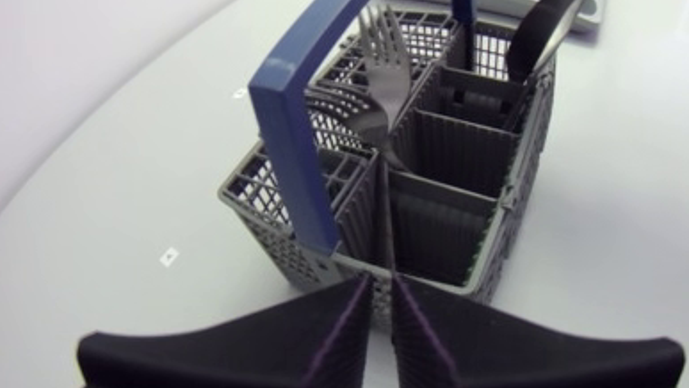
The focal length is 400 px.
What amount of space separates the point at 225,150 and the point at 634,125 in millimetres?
443

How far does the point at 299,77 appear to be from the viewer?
128 millimetres

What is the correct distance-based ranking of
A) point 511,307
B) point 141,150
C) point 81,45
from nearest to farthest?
point 511,307
point 141,150
point 81,45

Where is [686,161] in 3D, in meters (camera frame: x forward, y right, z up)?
(0.296, 0.339, 0.029)

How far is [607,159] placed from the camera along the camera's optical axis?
32.1 cm

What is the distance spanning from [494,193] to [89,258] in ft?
1.322

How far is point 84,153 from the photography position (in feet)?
1.629

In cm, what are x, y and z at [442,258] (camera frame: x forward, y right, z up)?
(24.6, 6.1, -4.1)

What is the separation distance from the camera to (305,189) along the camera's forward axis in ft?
0.505

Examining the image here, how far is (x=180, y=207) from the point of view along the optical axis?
391 millimetres

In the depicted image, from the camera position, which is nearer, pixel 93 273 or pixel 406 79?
pixel 406 79

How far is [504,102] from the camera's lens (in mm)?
261

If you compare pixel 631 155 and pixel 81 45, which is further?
pixel 81 45

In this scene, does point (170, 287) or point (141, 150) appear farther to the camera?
point (141, 150)

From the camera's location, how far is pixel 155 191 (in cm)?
41.4

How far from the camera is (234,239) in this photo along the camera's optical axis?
0.353m

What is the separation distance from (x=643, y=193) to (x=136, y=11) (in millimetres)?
753

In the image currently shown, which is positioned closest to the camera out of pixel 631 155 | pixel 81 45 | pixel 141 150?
pixel 631 155

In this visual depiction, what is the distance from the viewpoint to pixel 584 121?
354mm

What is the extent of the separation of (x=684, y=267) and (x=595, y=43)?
32.9 cm

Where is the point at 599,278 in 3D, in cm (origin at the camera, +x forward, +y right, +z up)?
(25.9, 19.2, -6.7)

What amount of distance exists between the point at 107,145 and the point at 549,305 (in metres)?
0.556

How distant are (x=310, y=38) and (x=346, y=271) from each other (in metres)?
0.115
